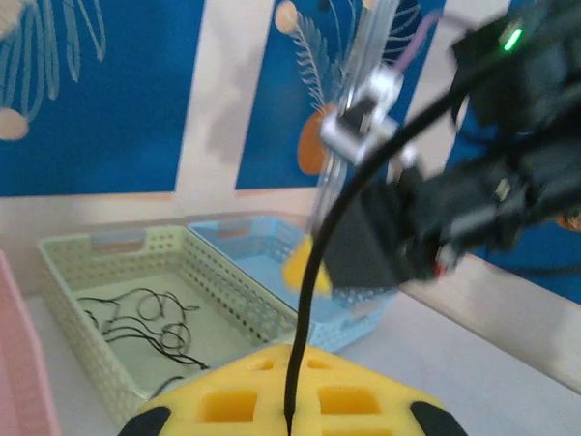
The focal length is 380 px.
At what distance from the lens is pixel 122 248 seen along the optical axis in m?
0.539

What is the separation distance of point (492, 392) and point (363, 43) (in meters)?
0.676

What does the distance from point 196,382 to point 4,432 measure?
36.3 centimetres

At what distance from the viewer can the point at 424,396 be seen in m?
0.067

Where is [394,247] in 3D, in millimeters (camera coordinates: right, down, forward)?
(57, 16, 207)

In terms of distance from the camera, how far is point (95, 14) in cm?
43.9

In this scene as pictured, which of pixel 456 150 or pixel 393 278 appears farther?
pixel 456 150

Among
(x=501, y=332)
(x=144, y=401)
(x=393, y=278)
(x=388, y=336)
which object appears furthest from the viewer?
(x=501, y=332)

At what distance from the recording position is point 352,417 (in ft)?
0.198

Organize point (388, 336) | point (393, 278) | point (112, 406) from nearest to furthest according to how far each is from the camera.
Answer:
point (393, 278), point (112, 406), point (388, 336)

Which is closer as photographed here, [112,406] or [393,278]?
[393,278]

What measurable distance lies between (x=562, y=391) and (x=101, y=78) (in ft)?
2.628

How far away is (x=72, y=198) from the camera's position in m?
0.503

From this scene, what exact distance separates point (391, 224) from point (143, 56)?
0.436 metres

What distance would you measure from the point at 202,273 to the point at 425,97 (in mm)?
544

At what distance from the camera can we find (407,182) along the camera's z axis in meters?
0.206

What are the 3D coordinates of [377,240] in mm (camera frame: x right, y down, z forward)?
(47, 12, 206)

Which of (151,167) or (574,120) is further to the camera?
(151,167)

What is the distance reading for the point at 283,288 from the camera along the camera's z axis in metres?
0.662

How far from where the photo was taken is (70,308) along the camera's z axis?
0.387 meters

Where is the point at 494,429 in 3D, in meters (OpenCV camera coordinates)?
(0.255, 0.264, 0.470)

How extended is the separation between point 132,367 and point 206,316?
0.440 ft

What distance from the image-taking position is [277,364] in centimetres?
8.0
